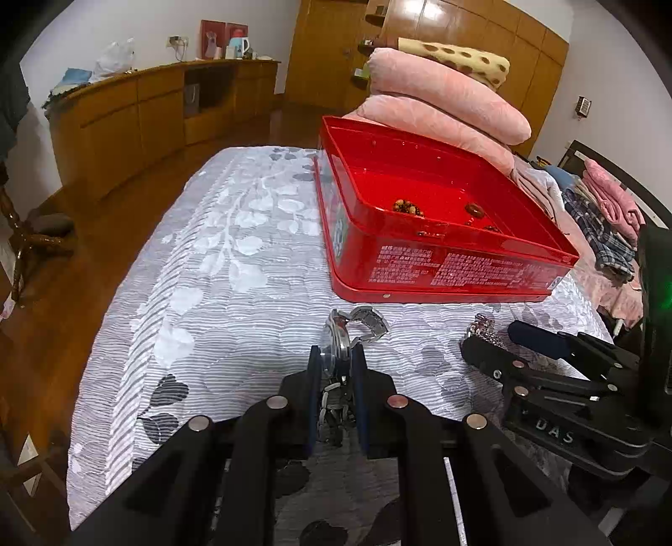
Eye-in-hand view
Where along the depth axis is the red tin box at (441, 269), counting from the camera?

roughly 15.1cm

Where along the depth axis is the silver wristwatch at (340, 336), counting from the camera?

roughly 10.8cm

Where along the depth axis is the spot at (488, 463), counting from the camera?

roughly 4.5cm

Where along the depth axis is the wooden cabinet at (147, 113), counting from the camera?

roughly 87.0cm

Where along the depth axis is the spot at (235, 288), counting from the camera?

roughly 15.3cm

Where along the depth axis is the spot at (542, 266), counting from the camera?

roughly 16.6cm

